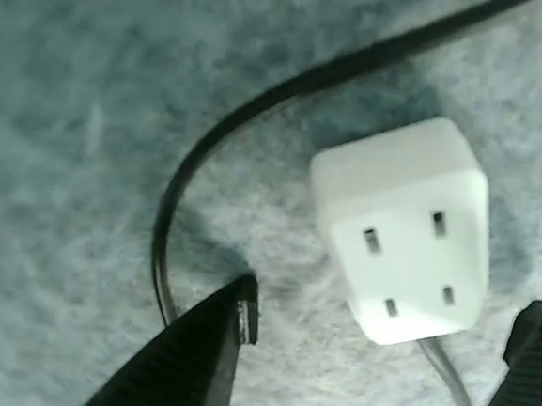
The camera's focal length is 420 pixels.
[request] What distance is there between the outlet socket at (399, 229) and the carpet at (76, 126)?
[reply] ~70 mm
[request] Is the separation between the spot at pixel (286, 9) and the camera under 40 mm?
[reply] no
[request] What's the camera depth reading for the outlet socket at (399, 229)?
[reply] ~82 mm
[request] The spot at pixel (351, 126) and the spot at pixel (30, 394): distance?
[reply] ~158 mm
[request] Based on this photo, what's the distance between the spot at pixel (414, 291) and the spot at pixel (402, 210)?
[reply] ~24 mm
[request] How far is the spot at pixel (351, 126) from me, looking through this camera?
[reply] ~86 mm
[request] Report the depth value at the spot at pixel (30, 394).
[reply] ~163 mm
